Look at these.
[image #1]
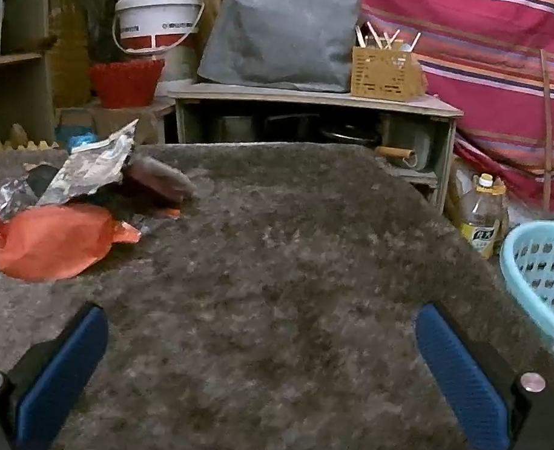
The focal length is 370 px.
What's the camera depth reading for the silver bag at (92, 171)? 32.8 cm
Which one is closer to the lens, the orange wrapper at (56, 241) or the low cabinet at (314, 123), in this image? The orange wrapper
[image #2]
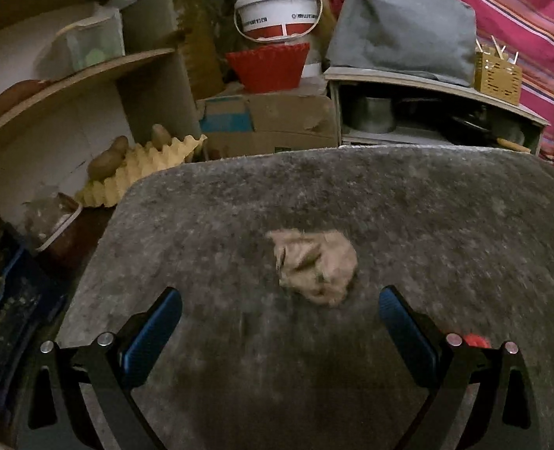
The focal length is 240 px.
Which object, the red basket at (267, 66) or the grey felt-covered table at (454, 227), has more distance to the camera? The red basket
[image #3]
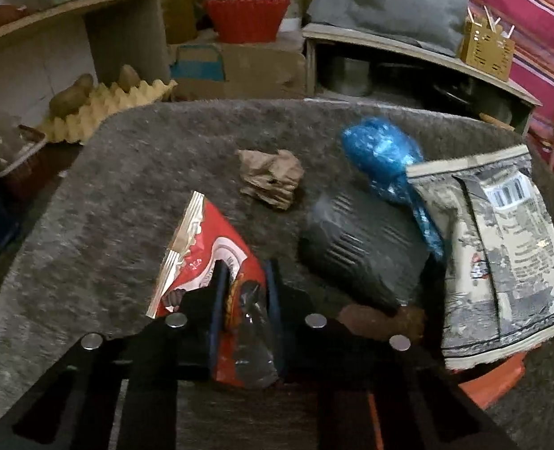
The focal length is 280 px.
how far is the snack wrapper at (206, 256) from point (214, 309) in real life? 4.7 cm
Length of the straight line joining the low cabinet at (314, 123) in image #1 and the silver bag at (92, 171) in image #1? 81.1 cm
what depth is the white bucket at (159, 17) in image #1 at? 99.4 cm
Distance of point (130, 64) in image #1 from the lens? 88.3 cm
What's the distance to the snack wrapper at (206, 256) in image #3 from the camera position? 13.0 cm
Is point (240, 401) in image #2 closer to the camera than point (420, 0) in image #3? Yep
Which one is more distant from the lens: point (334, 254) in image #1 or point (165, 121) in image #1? Point (165, 121) in image #1
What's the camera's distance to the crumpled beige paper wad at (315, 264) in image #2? 12.6 cm
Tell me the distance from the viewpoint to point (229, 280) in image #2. 16.8 cm
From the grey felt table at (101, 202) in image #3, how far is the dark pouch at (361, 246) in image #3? 22.0 cm
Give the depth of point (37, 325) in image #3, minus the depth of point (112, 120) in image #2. -42.7 cm
